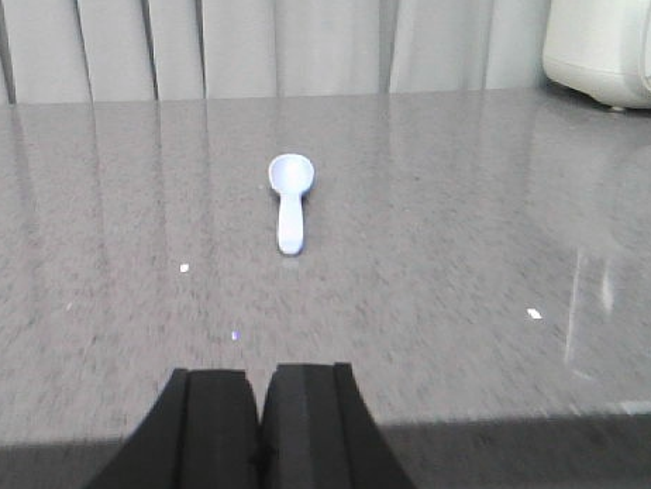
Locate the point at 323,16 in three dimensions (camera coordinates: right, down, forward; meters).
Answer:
(-0.003, -0.283, 0.865)

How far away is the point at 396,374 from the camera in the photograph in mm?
335

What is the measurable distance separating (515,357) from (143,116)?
569mm

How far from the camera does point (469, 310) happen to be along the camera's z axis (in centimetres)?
39.1

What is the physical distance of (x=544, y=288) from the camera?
418 mm

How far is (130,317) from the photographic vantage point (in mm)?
376

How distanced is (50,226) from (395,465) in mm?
453

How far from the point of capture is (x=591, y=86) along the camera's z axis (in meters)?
0.787

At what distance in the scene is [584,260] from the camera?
17.85 inches

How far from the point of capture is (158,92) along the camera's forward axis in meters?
0.860

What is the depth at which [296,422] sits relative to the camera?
9.6cm

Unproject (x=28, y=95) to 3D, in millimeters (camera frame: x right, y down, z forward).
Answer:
(-370, -187, 841)

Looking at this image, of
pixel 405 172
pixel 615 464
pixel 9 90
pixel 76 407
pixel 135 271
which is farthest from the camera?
pixel 9 90

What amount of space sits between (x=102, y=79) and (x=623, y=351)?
2.263 feet

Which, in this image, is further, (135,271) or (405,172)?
(405,172)

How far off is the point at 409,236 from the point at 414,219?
3.1 cm

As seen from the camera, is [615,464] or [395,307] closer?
[615,464]

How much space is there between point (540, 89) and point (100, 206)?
599 millimetres

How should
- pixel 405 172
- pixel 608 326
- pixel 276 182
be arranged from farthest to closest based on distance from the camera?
pixel 405 172
pixel 276 182
pixel 608 326

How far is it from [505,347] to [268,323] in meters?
0.121

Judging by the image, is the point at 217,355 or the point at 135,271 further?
the point at 135,271

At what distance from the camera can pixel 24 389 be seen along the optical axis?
31.5 centimetres

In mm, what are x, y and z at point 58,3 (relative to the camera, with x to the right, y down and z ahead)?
(-315, -285, 800)
